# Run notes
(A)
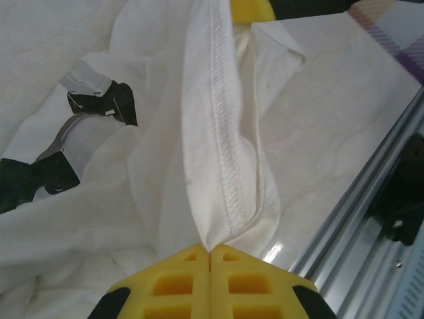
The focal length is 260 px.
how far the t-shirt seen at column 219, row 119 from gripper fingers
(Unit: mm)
51
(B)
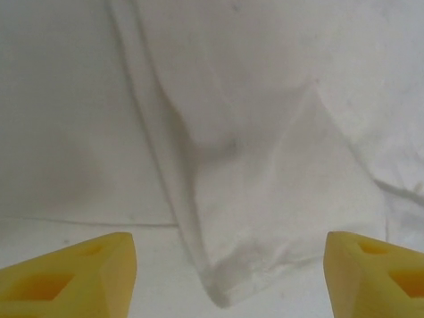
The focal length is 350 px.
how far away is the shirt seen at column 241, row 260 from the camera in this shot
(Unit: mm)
139
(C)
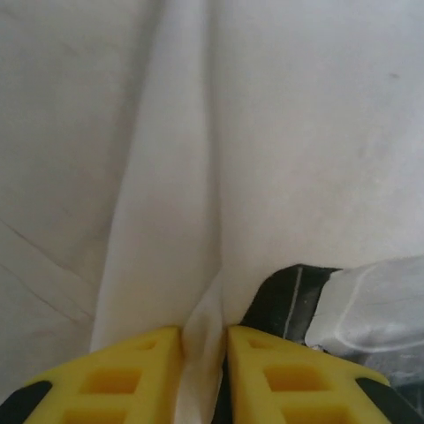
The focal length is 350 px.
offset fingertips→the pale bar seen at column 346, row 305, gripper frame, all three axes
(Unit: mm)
right by 38 / up by 10 / forward by 4
